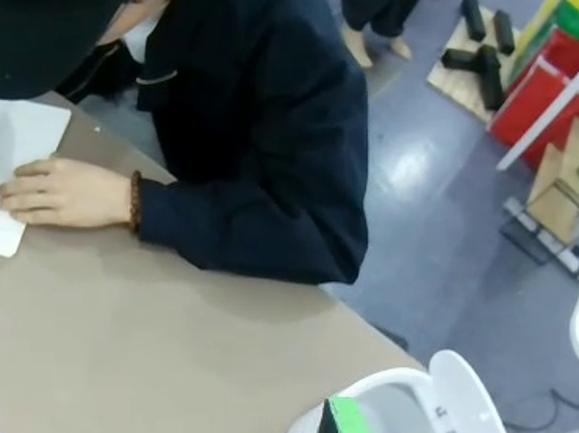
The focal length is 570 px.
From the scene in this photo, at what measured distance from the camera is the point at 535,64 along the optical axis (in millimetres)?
1837

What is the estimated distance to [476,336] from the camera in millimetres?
1715

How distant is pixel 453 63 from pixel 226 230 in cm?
193.7

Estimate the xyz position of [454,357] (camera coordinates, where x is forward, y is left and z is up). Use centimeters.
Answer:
(40.2, -12.4, -10.1)

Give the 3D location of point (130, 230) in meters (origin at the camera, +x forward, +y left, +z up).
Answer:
(0.620, 0.176, -0.014)

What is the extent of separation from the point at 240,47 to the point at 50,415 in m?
0.419

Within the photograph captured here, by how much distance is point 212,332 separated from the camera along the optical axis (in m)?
0.588

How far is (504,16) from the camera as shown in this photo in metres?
2.499

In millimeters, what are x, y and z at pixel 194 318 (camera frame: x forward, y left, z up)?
(590, 99, -107)

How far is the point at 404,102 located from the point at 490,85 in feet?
1.341

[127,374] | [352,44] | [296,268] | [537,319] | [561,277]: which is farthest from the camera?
[352,44]

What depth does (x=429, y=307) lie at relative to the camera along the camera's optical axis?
5.653 ft

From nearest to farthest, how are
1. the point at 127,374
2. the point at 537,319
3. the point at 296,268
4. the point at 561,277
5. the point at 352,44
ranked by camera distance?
the point at 127,374 → the point at 296,268 → the point at 537,319 → the point at 561,277 → the point at 352,44

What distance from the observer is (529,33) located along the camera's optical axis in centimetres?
235.7

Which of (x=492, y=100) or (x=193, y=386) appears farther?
(x=492, y=100)

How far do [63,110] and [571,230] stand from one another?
174.2cm

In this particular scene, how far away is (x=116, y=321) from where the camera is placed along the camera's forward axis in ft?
1.856

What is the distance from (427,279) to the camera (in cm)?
177.2

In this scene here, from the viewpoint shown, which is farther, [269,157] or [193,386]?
[269,157]

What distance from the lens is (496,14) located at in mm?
2508

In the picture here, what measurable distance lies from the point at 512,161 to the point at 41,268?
1.858m

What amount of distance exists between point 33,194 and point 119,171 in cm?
11.3

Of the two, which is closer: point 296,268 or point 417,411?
point 417,411
